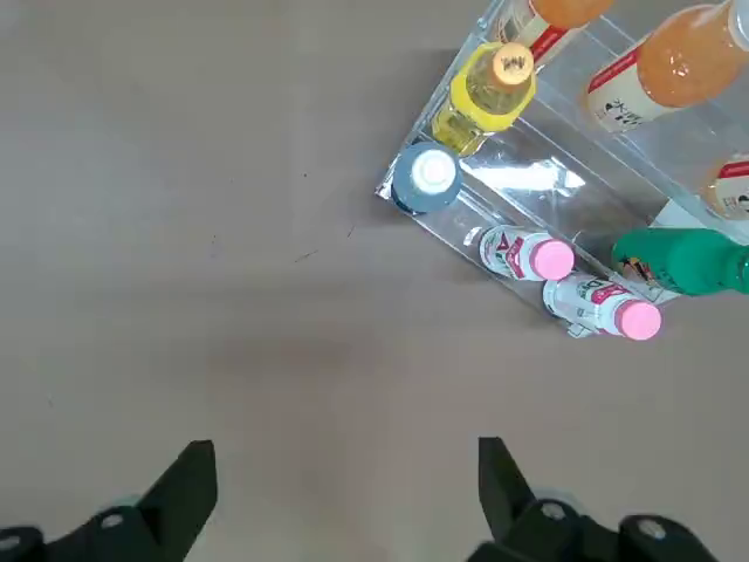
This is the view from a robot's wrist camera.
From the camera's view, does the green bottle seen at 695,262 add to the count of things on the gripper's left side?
No.
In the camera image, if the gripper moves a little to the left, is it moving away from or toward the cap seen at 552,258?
Away from.
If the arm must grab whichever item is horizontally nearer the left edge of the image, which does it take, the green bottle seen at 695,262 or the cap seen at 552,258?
The cap.
